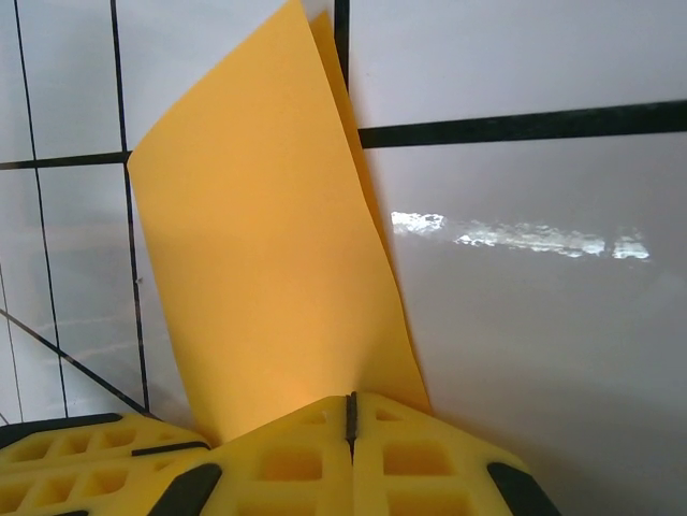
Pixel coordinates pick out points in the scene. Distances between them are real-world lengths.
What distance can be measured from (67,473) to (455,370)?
11.3 centimetres

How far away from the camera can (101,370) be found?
0.635 ft

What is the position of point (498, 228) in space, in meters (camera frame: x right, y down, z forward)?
(0.026, -0.006, 0.071)

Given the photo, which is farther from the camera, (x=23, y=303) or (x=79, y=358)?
(x=23, y=303)

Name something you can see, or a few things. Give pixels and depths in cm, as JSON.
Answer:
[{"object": "paper", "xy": [268, 258], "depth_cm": 10.8}]

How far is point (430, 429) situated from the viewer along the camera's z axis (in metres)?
0.073

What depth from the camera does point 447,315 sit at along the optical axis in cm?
7.9

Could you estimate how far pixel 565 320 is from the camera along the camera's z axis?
6.6 cm

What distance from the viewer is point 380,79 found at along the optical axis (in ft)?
0.264

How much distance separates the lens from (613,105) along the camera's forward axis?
0.191 feet

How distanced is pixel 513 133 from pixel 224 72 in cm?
7.6

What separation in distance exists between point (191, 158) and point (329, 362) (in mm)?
72

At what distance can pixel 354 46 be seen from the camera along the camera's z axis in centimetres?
8.3

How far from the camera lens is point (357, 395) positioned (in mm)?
88

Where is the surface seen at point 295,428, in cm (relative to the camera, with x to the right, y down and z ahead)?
(-0.8, 2.9, 7.4)

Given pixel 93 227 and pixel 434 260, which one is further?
pixel 93 227

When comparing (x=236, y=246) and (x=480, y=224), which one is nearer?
(x=480, y=224)
